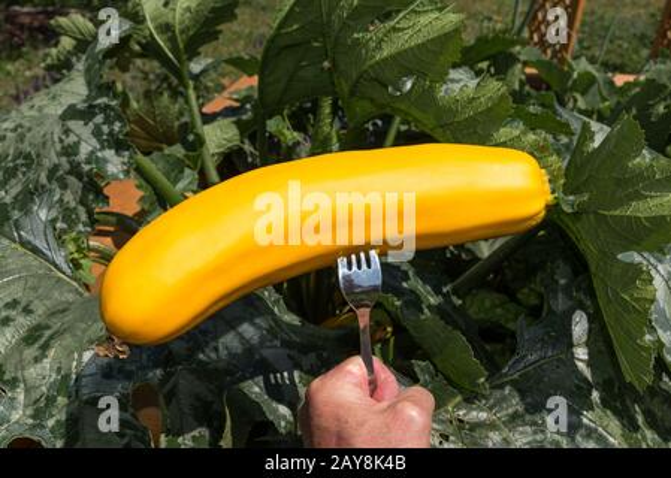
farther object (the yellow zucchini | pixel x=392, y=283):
pixel x=392, y=283
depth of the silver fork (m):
0.787
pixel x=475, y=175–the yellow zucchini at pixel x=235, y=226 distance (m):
0.172
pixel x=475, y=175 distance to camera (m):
0.798
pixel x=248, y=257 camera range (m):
0.768
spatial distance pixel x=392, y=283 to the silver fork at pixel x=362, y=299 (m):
0.169
